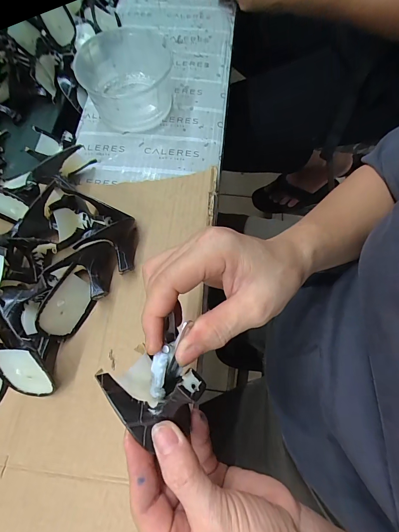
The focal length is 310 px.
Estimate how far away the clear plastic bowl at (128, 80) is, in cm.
40.4
